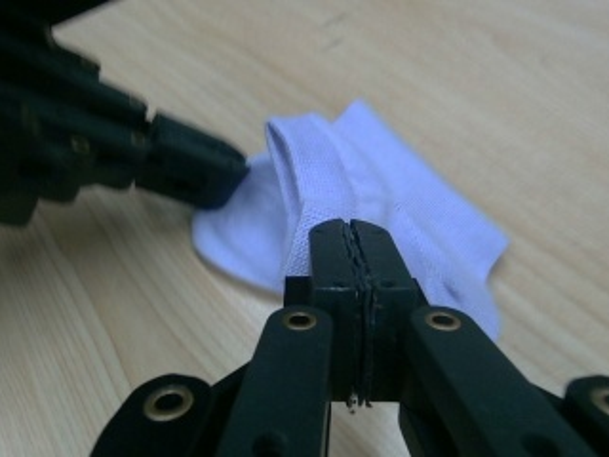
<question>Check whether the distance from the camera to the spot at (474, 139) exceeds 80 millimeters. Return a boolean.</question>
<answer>True</answer>
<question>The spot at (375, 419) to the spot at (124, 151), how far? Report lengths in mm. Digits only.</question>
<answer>119</answer>
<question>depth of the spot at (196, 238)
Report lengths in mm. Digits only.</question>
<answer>171</answer>
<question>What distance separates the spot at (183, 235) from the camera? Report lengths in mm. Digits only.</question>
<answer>175</answer>
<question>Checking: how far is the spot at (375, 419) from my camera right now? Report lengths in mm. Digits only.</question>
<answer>118</answer>
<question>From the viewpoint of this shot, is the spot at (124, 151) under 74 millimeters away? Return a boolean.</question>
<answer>False</answer>
